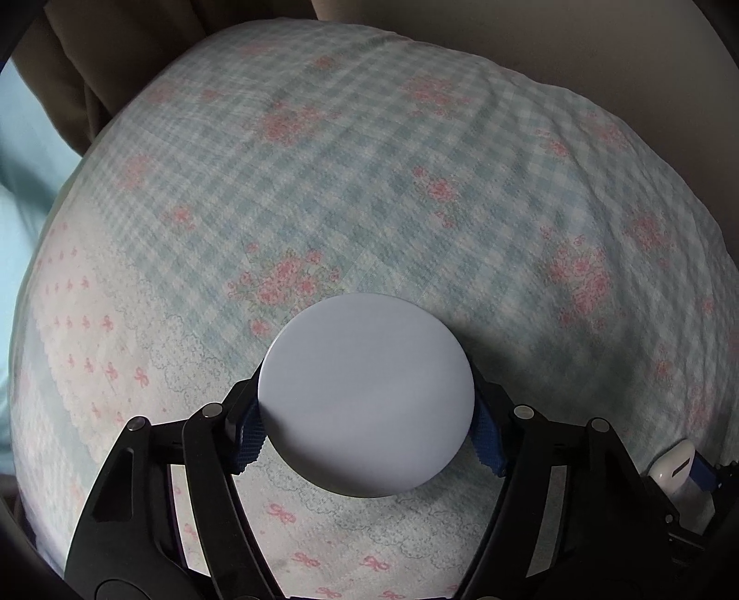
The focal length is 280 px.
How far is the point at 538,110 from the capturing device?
0.530 ft

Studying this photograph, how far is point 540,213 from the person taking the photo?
137mm

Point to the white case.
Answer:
[670, 469]

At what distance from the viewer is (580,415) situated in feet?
0.360

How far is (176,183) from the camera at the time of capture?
16.7 cm

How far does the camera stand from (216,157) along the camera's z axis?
16.8 cm

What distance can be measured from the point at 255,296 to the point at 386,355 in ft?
0.294

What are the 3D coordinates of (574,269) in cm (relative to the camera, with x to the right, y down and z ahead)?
(11.3, -0.7, 12.8)

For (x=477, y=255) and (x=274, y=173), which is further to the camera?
(x=274, y=173)

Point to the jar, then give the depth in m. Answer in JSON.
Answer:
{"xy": [366, 395], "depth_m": 0.077}

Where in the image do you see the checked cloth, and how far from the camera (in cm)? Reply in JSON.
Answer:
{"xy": [370, 185], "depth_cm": 14.9}

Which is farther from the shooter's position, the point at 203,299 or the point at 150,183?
the point at 150,183

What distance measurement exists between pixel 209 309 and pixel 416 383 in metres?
0.121

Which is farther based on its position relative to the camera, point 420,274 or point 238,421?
point 420,274

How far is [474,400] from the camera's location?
0.252ft

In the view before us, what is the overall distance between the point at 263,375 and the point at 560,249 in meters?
0.154

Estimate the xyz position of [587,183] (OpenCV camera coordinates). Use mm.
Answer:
(142, -65, 138)

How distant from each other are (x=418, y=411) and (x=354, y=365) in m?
0.023

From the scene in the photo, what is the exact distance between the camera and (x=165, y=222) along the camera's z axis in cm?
15.9

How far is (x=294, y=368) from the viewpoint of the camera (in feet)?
0.260
